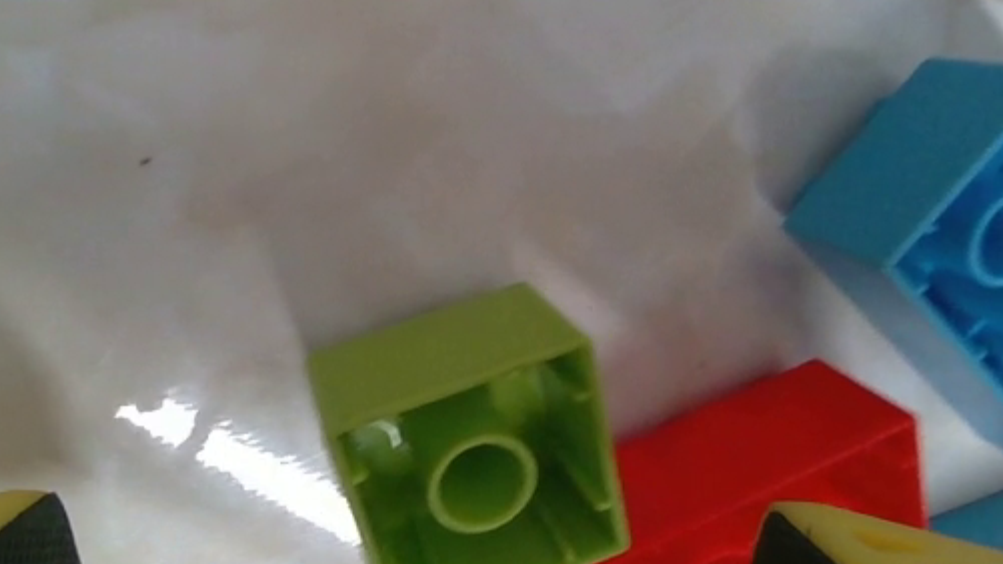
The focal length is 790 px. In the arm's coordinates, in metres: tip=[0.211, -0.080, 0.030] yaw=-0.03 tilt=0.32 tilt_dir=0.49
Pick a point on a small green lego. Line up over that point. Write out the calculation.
Small green lego: pixel (467, 453)
Going straight down, the gripper lands at: (393, 499)
Error right in the image ≈ 0.010 m
Error up in the image ≈ 0.006 m
Image right, in the arm's axes = (cos(yaw), sin(yaw)) = (cos(-0.03), sin(-0.03)) = (1.000, -0.030)
Image up, in the arm's axes = (-sin(yaw), cos(yaw)) = (0.030, 1.000)
Move = error right · image right + error up · image up = 0.010 · (1.000, -0.030) + 0.006 · (0.030, 1.000) = (0.010, 0.006) m
Goal = tip + move = (0.211, -0.080) + (0.010, 0.006) = (0.221, -0.074) m
Distance to move = √(0.010² + 0.006²) = 0.012 m
Lined up before moving (within 0.02 m)? 0.012 < 0.02, so yes
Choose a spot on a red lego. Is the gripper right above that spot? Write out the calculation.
Red lego: pixel (717, 563)
Going straight down, the gripper lands at: (393, 499)
Error right in the image ≈ 0.045 m
Error up in the image ≈ -0.014 m
Image right, in the arm's axes = (cos(yaw), sin(yaw)) = (cos(-0.03), sin(-0.03)) = (1.000, -0.030)
Image up, in the arm's axes = (-sin(yaw), cos(yaw)) = (0.030, 1.000)
Move = error right · image right + error up · image up = 0.045 · (1.000, -0.030) + (-0.014) · (0.030, 1.000) = (0.045, -0.015) m
Goal = tip + move = (0.211, -0.080) + (0.045, -0.015) = (0.256, -0.095) m
Distance to move = √(0.045² + (-0.015)²) = 0.047 m
Lined up (within 0.02 m)? 0.047 ≥ 0.02, so no
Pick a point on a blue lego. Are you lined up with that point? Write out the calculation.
Blue lego: pixel (957, 243)
Going straight down, the gripper lands at: (393, 499)
Error right in the image ≈ 0.072 m
Error up in the image ≈ 0.032 m
Image right, in the arm's axes = (cos(yaw), sin(yaw)) = (cos(-0.03), sin(-0.03)) = (1.000, -0.030)
Image up, in the arm's axes = (-sin(yaw), cos(yaw)) = (0.030, 1.000)
Move = error right · image right + error up · image up = 0.072 · (1.000, -0.030) + 0.032 · (0.030, 1.000) = (0.073, 0.030) m
Goal = tip + move = (0.211, -0.080) + (0.073, 0.030) = (0.284, -0.050) m
Distance to move = √(0.073² + 0.030²) = 0.079 m
Lined up (within 0.02 m)? 0.079 ≥ 0.02, so no
